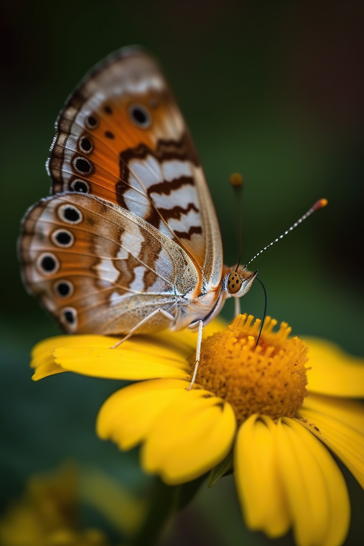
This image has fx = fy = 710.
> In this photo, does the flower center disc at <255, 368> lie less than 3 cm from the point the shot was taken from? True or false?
false
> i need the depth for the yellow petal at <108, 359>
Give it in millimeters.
77 mm
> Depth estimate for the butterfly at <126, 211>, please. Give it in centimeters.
8.7 cm
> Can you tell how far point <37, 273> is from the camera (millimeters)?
88 mm
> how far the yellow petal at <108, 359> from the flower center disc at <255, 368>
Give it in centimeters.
1.6 cm
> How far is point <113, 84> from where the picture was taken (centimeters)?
8.1 cm
